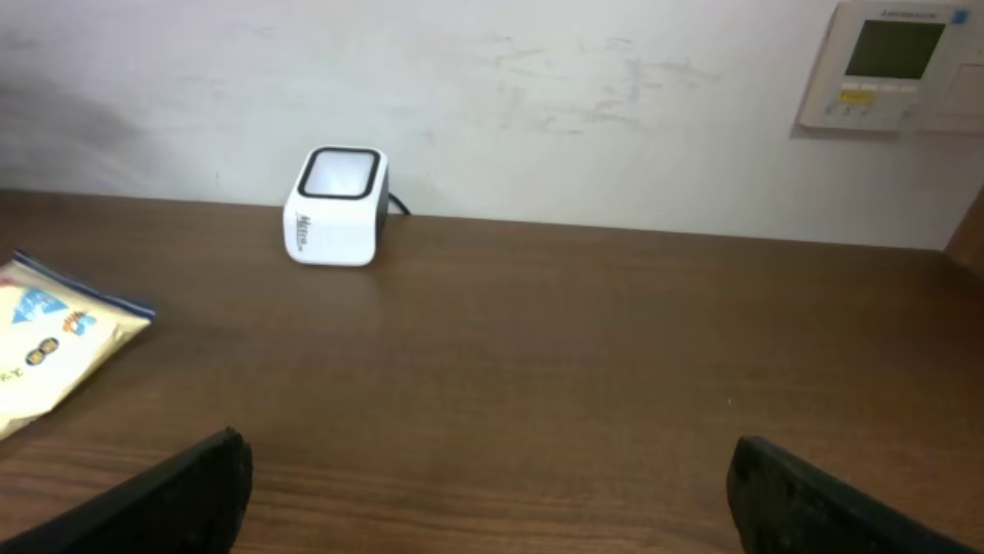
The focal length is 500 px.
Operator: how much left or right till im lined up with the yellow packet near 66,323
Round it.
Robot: 29 cm to the left
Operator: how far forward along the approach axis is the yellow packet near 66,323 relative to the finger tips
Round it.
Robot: around 22 cm
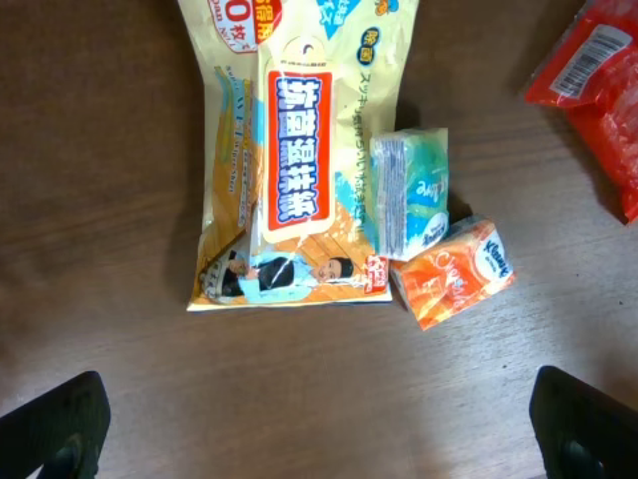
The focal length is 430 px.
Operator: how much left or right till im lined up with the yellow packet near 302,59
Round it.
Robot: 1 cm to the left
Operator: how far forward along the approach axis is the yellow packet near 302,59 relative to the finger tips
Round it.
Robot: around 16 cm
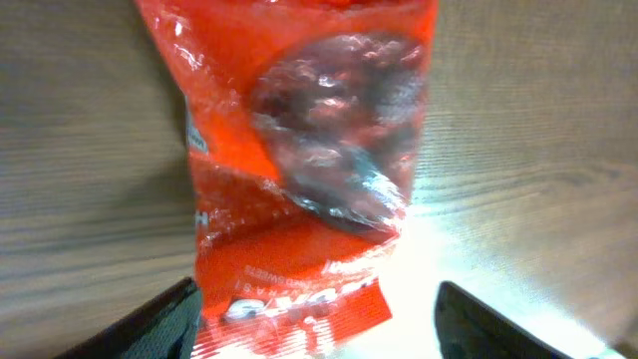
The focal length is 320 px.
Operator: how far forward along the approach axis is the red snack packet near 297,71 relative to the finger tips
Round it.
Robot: around 6 cm
